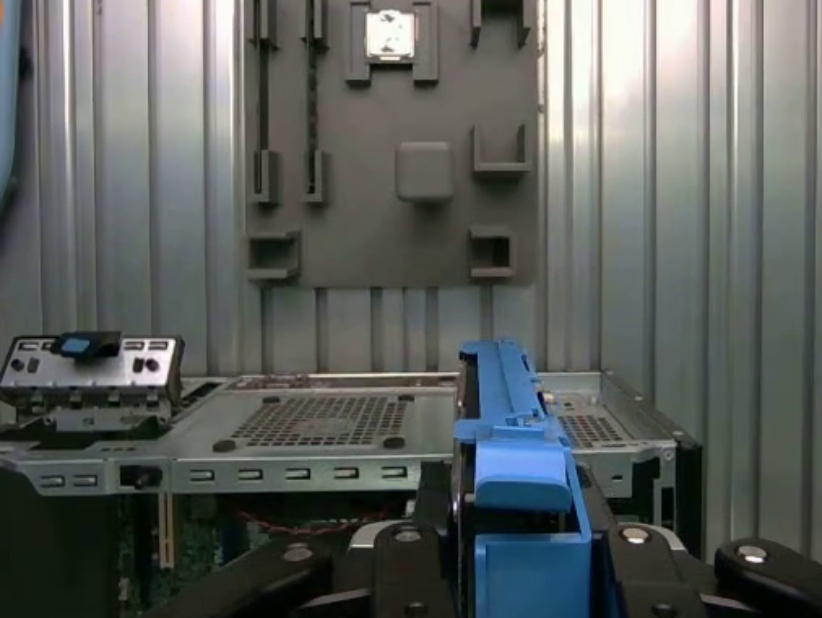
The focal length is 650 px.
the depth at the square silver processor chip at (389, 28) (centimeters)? about 44.0 centimeters
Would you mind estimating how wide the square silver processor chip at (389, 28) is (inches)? about 1.3 inches
